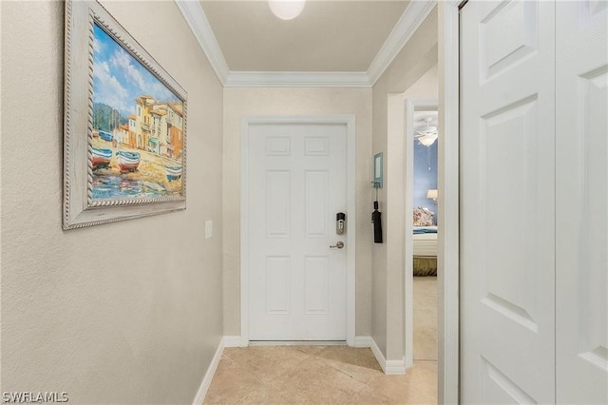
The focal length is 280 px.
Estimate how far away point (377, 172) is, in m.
2.430
